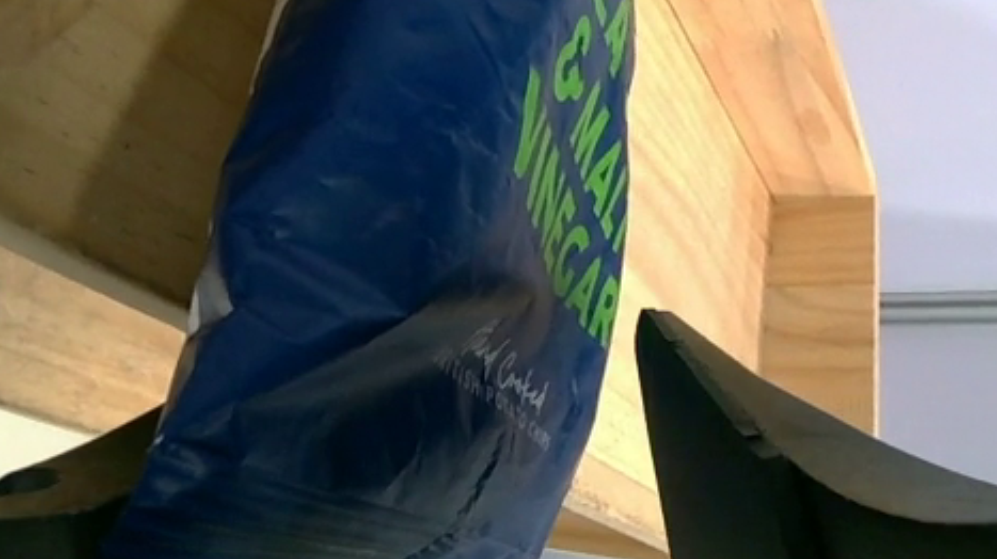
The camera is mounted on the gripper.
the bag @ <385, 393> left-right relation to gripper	left
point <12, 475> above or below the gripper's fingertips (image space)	below
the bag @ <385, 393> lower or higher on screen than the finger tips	lower
